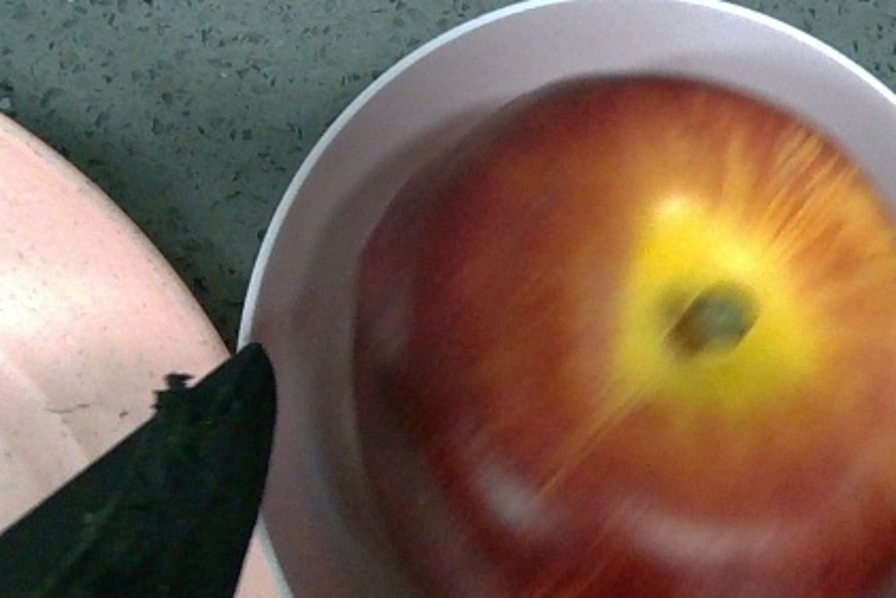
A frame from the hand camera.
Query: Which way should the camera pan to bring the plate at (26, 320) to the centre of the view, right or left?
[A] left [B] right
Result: A
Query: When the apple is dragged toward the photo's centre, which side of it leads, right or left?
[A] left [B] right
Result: A
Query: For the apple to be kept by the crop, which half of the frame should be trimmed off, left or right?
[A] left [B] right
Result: A
